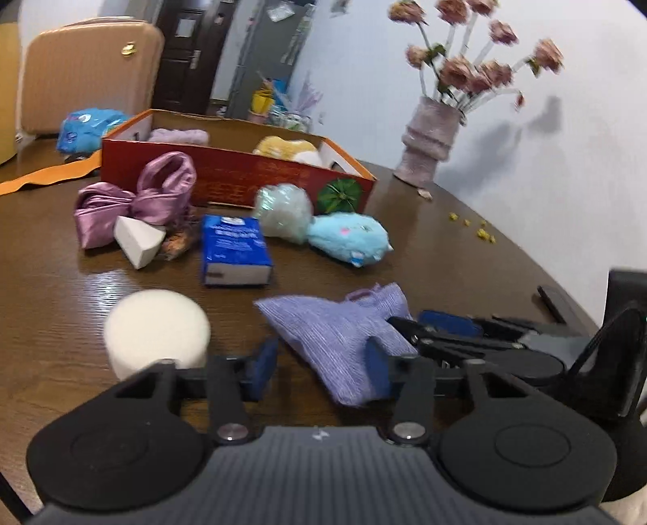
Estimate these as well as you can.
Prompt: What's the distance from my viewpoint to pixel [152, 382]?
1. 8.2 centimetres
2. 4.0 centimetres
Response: 1

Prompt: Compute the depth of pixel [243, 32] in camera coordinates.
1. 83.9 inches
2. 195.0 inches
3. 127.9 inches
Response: 3

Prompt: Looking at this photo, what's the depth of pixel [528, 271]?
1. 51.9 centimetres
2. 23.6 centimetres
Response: 1

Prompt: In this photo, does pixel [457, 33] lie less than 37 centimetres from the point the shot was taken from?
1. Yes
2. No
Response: 2

